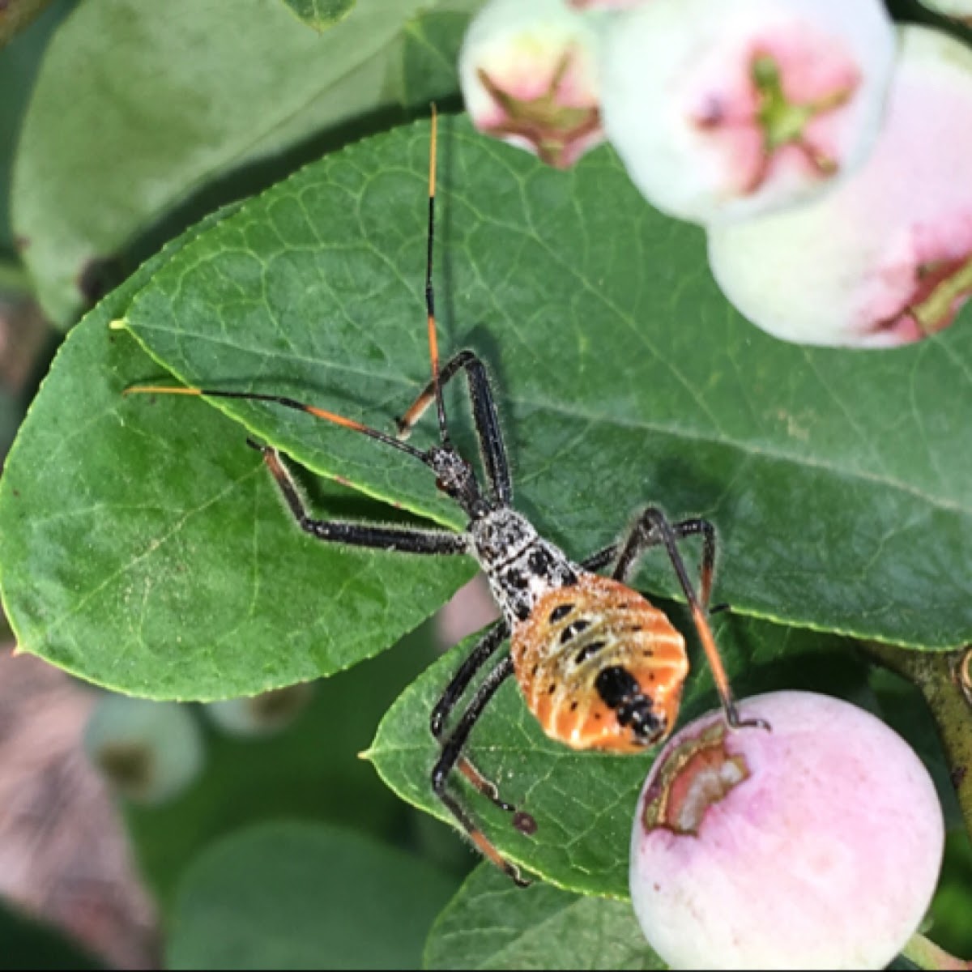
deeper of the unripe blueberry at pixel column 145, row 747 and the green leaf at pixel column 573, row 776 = The unripe blueberry.
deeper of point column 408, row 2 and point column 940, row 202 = Point column 408, row 2.
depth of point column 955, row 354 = 9.8 centimeters.
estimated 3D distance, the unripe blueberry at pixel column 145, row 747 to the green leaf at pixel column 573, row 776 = 5.7 centimeters.
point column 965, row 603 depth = 9.7 centimeters.
